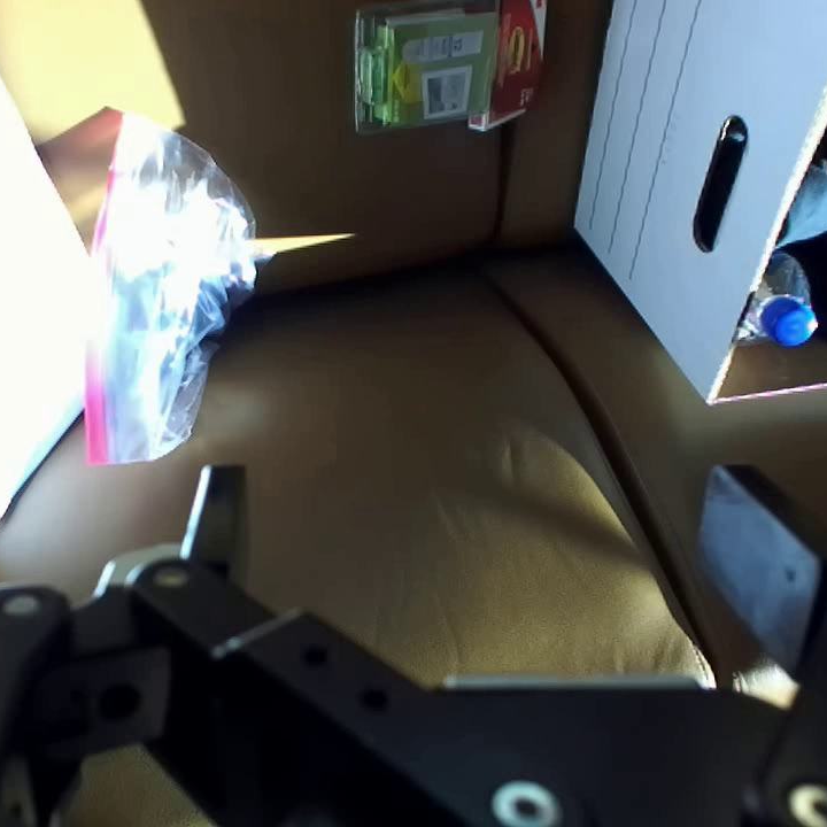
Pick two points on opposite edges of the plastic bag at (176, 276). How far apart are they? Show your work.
True size ≈ 25.6 cm
Endpoints: (134, 462), (205, 151)
Size in the image = √((205 − 134)² + (462 − 151)²) = 319 px
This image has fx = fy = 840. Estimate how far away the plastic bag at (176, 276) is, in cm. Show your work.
Distance = focal length × true size ÷ size in the image = 840 × 25.6 ÷ 319 = 67.4 cm
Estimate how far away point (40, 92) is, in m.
0.61
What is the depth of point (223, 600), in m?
0.11
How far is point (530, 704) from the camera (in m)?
0.10
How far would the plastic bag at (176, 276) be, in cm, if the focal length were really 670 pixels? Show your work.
Distance = focal length × true size ÷ size in the image = 670 × 25.6 ÷ 319 = 53.8 cm
